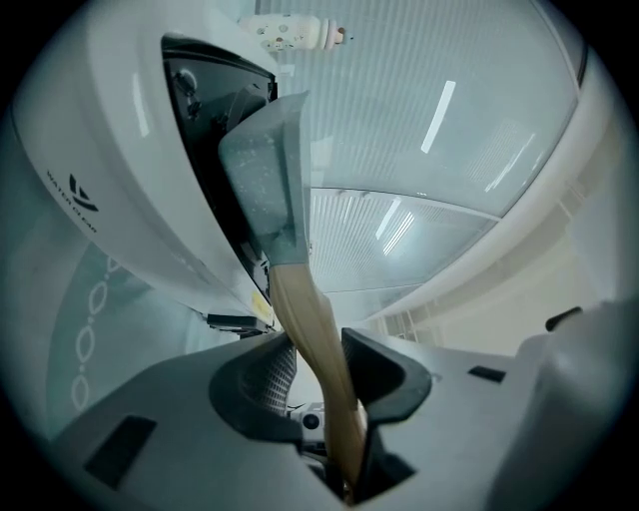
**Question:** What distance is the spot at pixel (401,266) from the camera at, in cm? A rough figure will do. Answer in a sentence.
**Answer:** From the lens, the spot at pixel (401,266) is about 120cm away.

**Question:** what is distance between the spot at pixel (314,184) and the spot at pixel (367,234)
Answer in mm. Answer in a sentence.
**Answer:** The direct distance between the spot at pixel (314,184) and the spot at pixel (367,234) works out to 427mm.

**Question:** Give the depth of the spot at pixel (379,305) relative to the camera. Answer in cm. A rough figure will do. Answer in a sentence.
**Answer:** Looking through the camera, the spot at pixel (379,305) is about 241cm away.

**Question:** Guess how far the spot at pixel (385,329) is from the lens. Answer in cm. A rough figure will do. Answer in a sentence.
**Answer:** Looking through the camera, the spot at pixel (385,329) is about 312cm away.

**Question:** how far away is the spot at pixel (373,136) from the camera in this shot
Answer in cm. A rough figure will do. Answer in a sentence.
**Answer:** The range from the camera to the spot at pixel (373,136) is 40cm.

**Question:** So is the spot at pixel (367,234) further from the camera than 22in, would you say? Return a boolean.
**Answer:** True

